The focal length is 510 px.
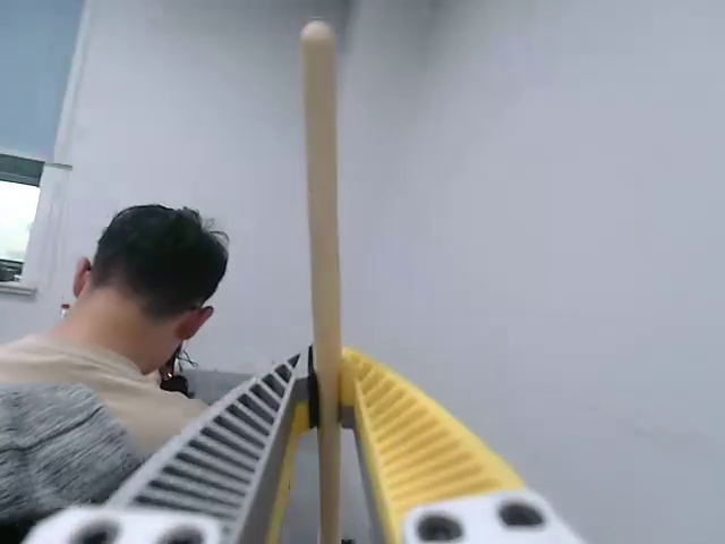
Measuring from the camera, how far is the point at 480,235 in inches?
51.54

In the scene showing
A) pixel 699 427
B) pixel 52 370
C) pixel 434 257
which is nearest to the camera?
pixel 52 370

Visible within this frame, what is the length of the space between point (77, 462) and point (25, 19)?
2373 mm

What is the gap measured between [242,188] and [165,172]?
0.328 metres

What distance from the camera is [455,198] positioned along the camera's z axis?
1442 mm

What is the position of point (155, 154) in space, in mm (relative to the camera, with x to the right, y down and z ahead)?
(-834, -475, 2218)

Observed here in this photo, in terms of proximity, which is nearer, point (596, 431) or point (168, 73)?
point (596, 431)

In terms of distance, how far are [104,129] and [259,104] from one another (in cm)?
66.6

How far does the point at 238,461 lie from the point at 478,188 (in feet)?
4.406

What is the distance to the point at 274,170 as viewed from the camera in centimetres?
231.3

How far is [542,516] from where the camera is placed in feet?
0.237

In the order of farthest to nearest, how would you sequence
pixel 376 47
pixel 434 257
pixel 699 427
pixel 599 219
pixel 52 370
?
pixel 376 47, pixel 434 257, pixel 599 219, pixel 699 427, pixel 52 370

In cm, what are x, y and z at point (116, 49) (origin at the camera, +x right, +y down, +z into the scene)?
(-100.9, -93.1, 223.0)

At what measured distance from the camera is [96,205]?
2.139 m

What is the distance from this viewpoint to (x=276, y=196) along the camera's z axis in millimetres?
2290

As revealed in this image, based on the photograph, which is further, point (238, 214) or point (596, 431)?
point (238, 214)

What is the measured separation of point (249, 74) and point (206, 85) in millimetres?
202

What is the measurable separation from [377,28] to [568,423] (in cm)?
166.1

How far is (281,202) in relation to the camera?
7.512 ft

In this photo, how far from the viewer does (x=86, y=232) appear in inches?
83.25

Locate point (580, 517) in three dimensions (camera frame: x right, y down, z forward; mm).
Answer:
(401, 438, 900)

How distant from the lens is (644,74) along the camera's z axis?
986 mm

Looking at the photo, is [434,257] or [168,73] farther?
[168,73]
